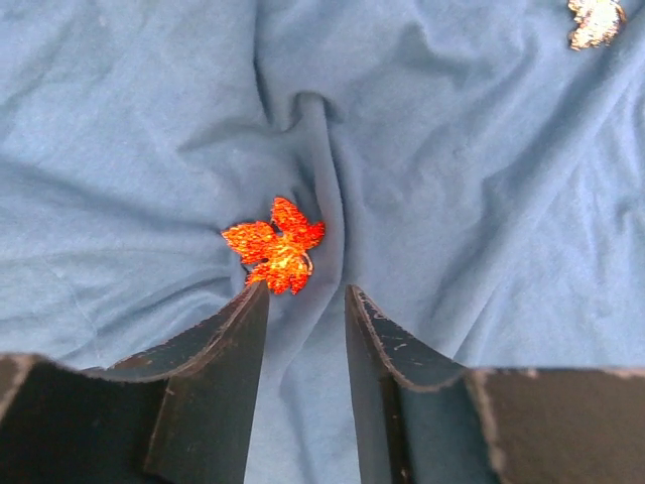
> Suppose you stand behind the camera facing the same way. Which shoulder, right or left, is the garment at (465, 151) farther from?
left
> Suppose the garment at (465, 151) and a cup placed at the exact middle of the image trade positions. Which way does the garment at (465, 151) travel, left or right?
left
